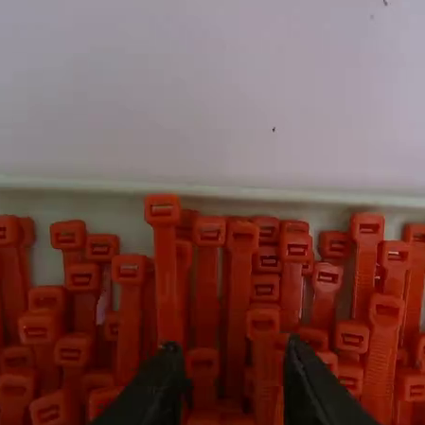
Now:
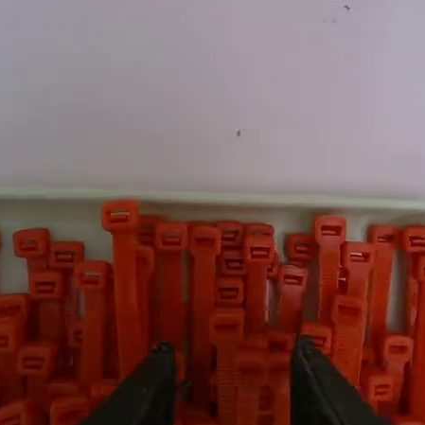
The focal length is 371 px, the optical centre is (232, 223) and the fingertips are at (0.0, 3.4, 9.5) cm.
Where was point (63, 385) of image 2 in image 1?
[99, 377]
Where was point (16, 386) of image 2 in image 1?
[53, 377]
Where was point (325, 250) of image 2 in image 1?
[362, 248]
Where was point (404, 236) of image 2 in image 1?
out of view
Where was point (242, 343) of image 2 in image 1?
[278, 340]
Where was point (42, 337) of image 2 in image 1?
[77, 329]
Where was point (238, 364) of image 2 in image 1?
[274, 361]
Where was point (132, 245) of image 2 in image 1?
[173, 239]
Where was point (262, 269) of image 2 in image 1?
[297, 266]
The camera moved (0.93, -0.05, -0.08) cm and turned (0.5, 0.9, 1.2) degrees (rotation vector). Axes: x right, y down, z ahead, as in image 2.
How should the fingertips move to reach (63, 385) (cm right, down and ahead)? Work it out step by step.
Match in image 1: (99, 377)
Lens distortion: small
Corrected for the turn = (99, 377) rotated by (-0.5, -0.9, -1.2) degrees = (95, 385)
Disparity in x = 95 - 63 = 32 px
Pixels from centre = 95 - 232 = -137 px
Depth = (focal length × move right - pixels from centre × move ahead) / disparity = (371 × 0.93 - (-137) × (-0.08)) / 32 = (345.03 - 10.96) / 32 = 334.07 / 32 = 10.4 cm
Right of the camera = (x - centre x) × depth / focal length = (63 - 232) × 10.4 / 371 = -4.7 cm
Down from the camera = (y - centre y) × depth / focal length = (385 - 223) × 10.4 / 371 = 4.5 cm
Offset = (right, down, depth) - fingertips = (-4.7, 4.5, 10.4) - (0.0, 3.4, 9.5) = (-4.7, 1.1, 0.9) cm
Would closing now pinch that exact spot? maybe
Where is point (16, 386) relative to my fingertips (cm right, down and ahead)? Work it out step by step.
Match in image 1: (53, 377)
Lens distortion: small
Corrected for the turn = (53, 377) rotated by (-0.5, -0.9, -1.2) degrees = (48, 386)
Disparity in x = 48 - 16 = 32 px
Pixels from centre = 48 - 232 = -184 px
Depth = (focal length × move right - pixels from centre × move ahead) / disparity = (371 × 0.93 - (-184) × (-0.08)) / 32 = (345.03 - 14.72) / 32 = 330.31 / 32 = 10.3 cm
Right of the camera = (x - centre x) × depth / focal length = (16 - 232) × 10.3 / 371 = -6.0 cm
Down from the camera = (y - centre y) × depth / focal length = (386 - 223) × 10.3 / 371 = 4.5 cm
Offset = (right, down, depth) - fingertips = (-6.0, 4.5, 10.3) - (0.0, 3.4, 9.5) = (-6.0, 1.1, 0.8) cm
Would closing now pinch that exact spot? no
